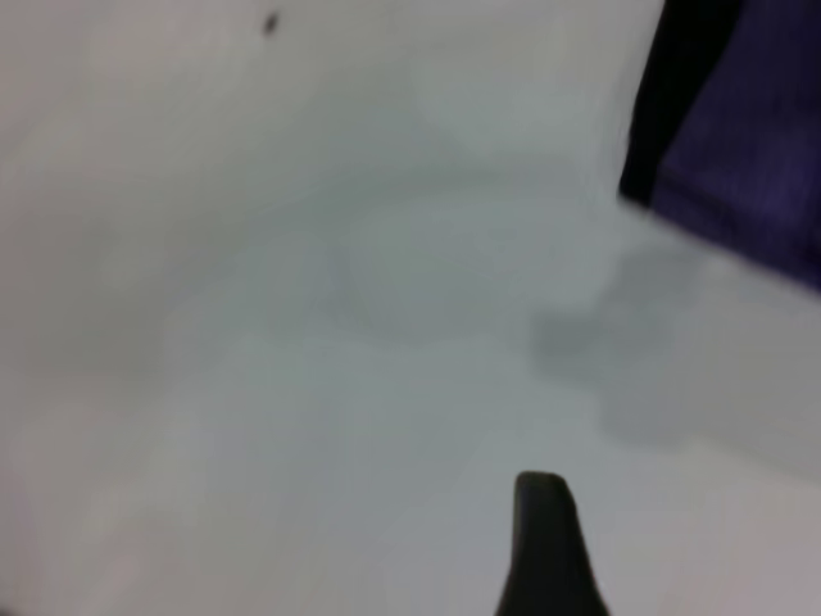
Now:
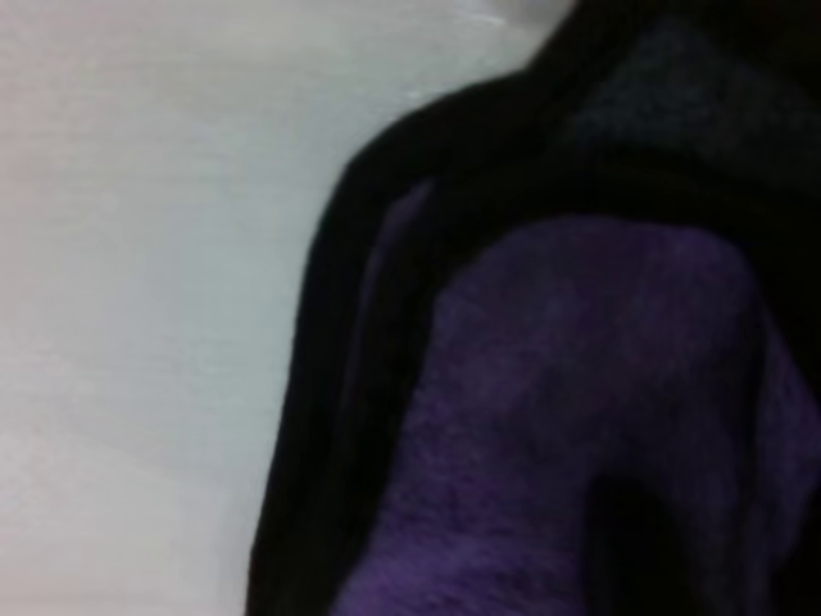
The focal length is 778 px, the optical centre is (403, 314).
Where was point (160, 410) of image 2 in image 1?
[548, 51]
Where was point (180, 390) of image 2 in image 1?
[562, 36]
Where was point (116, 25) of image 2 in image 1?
out of view
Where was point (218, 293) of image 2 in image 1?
out of view
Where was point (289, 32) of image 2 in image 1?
out of view
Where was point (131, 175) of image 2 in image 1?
out of view
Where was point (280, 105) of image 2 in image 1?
out of view
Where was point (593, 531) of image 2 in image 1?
on the gripper
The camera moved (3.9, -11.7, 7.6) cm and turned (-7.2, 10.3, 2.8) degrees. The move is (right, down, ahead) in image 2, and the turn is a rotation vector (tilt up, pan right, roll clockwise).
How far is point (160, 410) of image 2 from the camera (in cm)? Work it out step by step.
Match in image 1: (548, 51)
Lens distortion: small
Without the rotation = (548, 51) rotated by (7.2, -10.3, -2.8) degrees = (394, -62)
Parallax in y = -62 − 410 = -472 px
Pixels from centre = -62 − 314 = -376 px
Depth = (focal length × move down − pixels from centre × move ahead) / parallax = (778 × (-11.7) − (-376) × 7.6) / (-472) = (-9102.6 − (-2857.6)) / (-472) = -6245 / (-472) = 13.2 cm
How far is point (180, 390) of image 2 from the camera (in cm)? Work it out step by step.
Match in image 1: (562, 36)
Lens distortion: small
Without the rotation = (562, 36) rotated by (7.2, -10.3, -2.8) degrees = (408, -78)
Parallax in y = -78 − 390 = -468 px
Pixels from centre = -78 − 314 = -392 px
Depth = (focal length × move down − pixels from centre × move ahead) / parallax = (778 × (-11.7) − (-392) × 7.6) / (-468) = (-9102.6 − (-2979.2)) / (-468) = -6123.4 / (-468) = 13.1 cm
